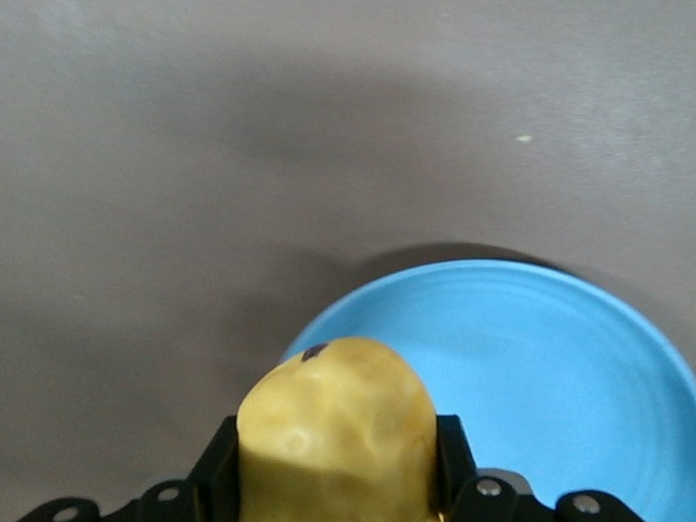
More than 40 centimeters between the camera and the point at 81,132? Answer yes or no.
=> no
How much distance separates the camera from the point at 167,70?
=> That's 23.0 centimeters.
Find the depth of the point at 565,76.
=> Somewhere near 19.9 centimeters.
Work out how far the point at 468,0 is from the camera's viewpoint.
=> Depth: 19.9 centimeters.
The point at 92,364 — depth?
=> Its depth is about 27.9 centimeters.
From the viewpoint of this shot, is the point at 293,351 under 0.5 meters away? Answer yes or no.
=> yes
